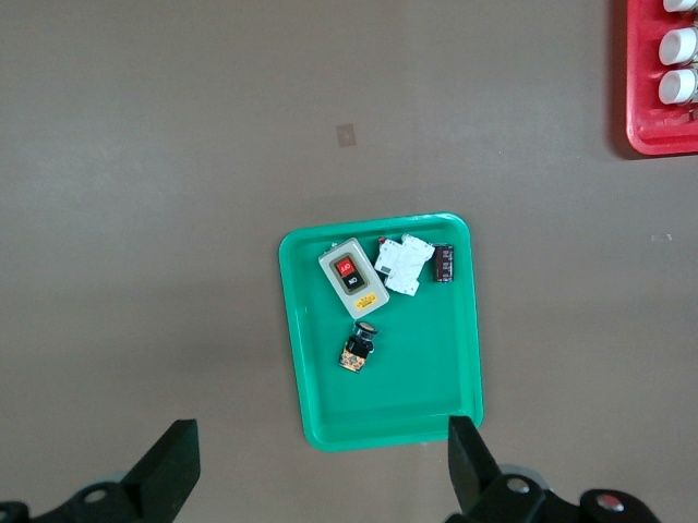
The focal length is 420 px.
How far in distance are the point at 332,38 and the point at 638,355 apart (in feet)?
2.090

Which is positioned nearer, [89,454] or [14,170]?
[14,170]

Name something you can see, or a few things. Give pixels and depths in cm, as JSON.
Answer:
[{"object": "green tray", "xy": [436, 403], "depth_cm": 63.8}]

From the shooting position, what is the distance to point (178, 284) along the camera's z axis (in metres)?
0.612

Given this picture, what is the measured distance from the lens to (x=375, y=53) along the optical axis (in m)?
0.565

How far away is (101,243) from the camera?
1.978 ft

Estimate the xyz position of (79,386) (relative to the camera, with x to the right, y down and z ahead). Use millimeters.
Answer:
(-415, 182, 636)

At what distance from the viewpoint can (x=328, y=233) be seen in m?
0.583

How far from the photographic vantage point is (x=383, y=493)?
66.3 centimetres

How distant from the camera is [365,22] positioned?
0.558m

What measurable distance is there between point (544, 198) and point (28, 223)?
0.735m

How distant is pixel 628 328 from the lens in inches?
24.50

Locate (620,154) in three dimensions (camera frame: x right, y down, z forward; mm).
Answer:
(373, -157, 584)

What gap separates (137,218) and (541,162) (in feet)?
1.881

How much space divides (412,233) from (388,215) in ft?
0.140

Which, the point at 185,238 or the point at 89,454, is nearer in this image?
the point at 185,238

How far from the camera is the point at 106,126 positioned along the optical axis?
1.897 ft

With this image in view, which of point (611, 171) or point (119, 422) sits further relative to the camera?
point (119, 422)
